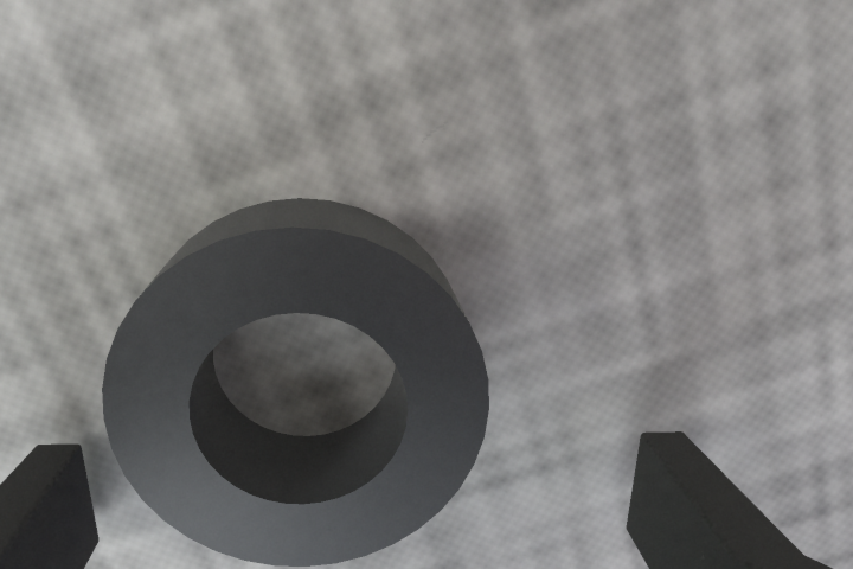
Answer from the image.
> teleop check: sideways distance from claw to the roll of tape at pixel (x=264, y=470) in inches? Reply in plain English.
0.6 inches left, approximately.
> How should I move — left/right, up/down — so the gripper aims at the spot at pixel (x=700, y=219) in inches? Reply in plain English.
About 2.2 inches right and 1.9 inches up.
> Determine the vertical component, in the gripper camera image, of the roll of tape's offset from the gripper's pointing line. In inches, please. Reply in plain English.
Approximately 0.4 inches up.
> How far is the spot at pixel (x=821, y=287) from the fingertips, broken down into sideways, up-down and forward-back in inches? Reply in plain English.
3.2 inches right, 1.4 inches up and 0.4 inches forward, gripper frame.
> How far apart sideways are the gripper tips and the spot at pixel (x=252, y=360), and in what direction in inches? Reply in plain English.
0.8 inches left, roughly.
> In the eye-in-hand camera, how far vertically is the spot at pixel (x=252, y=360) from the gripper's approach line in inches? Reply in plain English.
Looks like 0.9 inches up.
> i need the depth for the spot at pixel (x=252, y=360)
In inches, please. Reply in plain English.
It's roughly 4.4 inches from the lens.
